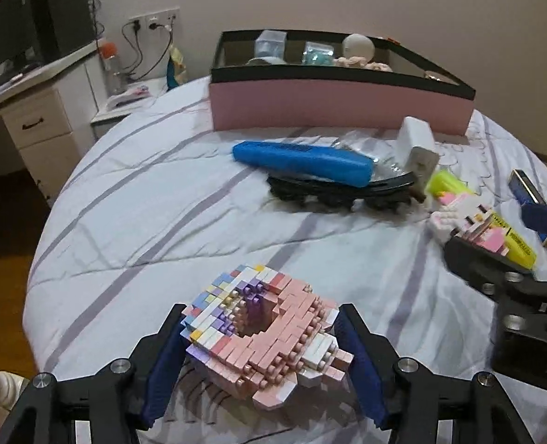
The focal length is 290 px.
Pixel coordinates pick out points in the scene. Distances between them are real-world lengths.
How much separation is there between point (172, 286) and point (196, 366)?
5.0 cm

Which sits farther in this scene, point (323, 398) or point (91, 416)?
point (323, 398)

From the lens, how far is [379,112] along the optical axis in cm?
24.5

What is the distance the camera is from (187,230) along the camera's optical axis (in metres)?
0.16

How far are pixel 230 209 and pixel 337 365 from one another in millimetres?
112

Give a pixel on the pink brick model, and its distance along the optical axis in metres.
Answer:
(263, 338), 0.085 metres

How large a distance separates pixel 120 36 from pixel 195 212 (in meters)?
1.35

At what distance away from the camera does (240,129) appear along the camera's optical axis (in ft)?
0.80

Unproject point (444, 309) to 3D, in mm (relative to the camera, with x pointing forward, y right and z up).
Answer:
(122, 88, -43)

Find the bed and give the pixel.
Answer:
(156, 217)

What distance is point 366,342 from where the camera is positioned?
82mm

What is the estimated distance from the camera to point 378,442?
0.266ft

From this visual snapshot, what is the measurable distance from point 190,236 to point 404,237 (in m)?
0.12

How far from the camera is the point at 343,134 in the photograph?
242 millimetres

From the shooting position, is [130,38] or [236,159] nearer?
[236,159]

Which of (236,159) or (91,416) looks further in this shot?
(236,159)

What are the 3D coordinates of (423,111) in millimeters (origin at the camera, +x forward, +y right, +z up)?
(246, 152, 112)

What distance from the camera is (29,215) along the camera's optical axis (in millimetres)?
1162

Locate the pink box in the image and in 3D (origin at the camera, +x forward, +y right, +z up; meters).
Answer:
(337, 108), at (0.241, 0.059, 0.103)

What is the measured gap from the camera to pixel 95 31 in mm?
887
